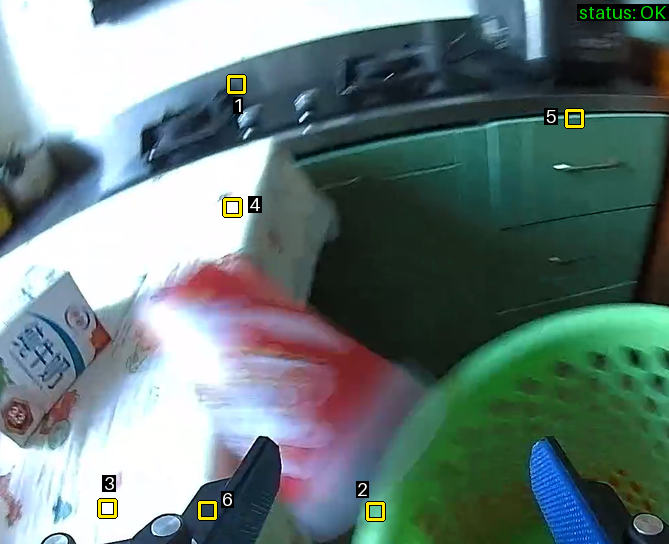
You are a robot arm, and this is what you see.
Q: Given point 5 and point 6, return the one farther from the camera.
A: My answer is point 5.
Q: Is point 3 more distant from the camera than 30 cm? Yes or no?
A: no
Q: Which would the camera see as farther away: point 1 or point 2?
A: Looks like point 1.
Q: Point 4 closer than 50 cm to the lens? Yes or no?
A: yes
